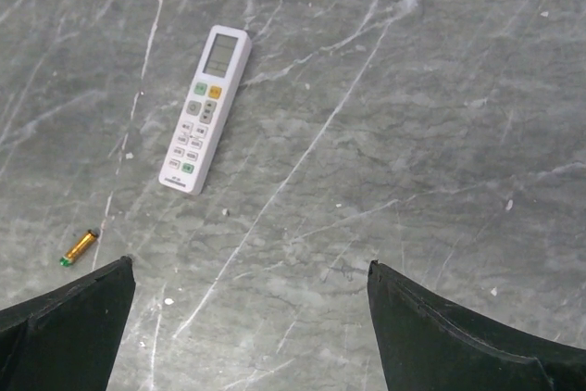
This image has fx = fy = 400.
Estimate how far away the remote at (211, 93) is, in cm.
34.6
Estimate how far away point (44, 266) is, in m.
0.39
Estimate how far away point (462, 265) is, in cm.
30.8
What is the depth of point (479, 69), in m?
0.32
